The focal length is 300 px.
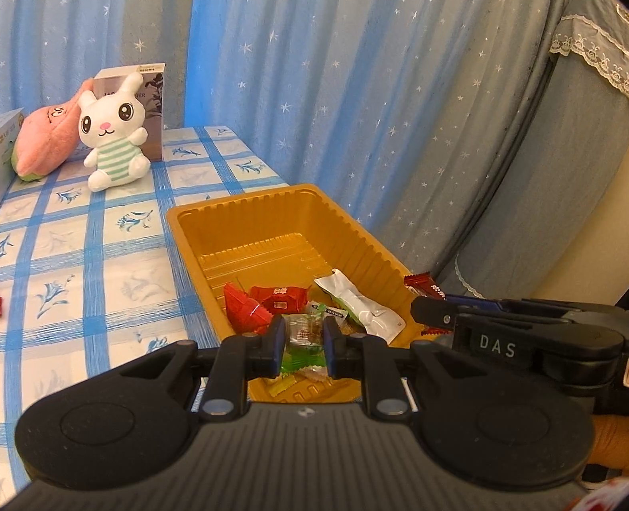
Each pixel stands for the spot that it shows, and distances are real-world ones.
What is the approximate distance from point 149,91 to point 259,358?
21.15 inches

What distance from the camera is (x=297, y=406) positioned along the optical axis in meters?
0.062

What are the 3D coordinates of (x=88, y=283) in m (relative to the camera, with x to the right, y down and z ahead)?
(-0.274, 0.036, 0.285)

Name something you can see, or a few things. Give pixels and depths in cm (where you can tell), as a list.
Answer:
- clear green-ended candy [303, 337]
- ribbed orange plastic tray [250, 221]: 39.0 cm

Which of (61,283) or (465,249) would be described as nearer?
(61,283)

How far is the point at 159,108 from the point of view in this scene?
44.9 cm

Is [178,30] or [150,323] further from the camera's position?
[178,30]

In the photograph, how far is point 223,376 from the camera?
0.073 metres

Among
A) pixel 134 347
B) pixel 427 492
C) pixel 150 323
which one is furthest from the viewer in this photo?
pixel 150 323

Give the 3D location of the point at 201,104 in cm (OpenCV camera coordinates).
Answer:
(-30.0, -40.5, 68.5)

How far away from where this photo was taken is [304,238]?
1.453ft

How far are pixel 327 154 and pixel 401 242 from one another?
61.4 cm

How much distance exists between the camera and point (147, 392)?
6.0cm

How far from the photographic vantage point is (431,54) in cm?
72.3

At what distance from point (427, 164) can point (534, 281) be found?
2.113ft

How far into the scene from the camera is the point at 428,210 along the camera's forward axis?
1.172m

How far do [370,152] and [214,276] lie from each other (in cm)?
76.8

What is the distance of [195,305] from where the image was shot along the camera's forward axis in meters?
0.313
